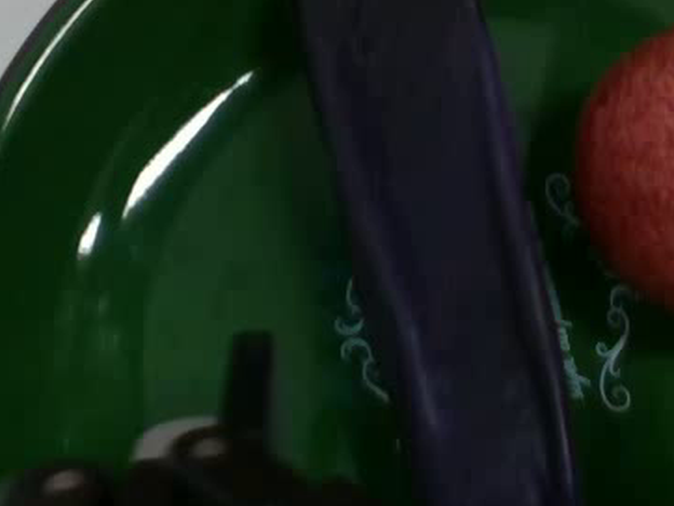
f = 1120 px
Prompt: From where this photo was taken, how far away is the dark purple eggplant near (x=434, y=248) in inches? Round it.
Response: 8 inches

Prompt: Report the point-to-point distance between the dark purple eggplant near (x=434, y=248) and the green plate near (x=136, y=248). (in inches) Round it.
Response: 3 inches

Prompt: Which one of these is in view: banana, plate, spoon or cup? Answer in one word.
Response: Plate

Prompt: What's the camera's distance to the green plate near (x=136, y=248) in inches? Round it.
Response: 9 inches

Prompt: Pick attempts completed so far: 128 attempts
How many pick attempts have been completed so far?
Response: So far, 128 attempts have been completed.

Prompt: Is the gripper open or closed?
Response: It isn't clear whether the gripper is open or closed, because only a dark, blurry part of it shows at the bottom left.

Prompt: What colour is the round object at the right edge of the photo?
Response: The round object at the right edge is red.

